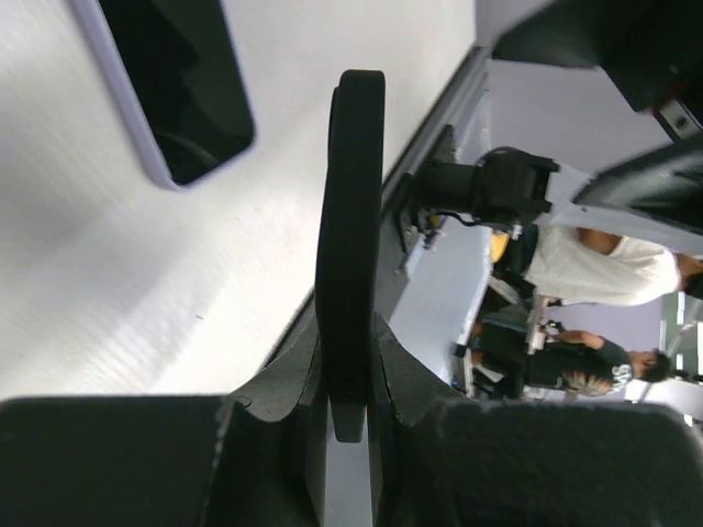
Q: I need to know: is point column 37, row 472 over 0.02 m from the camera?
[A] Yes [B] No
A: [A]
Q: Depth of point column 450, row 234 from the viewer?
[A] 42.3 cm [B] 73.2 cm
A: [B]
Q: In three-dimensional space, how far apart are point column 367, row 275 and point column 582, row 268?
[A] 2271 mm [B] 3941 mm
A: [A]
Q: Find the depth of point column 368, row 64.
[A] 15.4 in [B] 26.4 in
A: [A]
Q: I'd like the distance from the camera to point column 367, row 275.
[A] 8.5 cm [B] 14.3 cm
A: [A]
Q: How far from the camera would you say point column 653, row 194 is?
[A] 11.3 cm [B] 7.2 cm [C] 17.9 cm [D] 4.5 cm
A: [C]
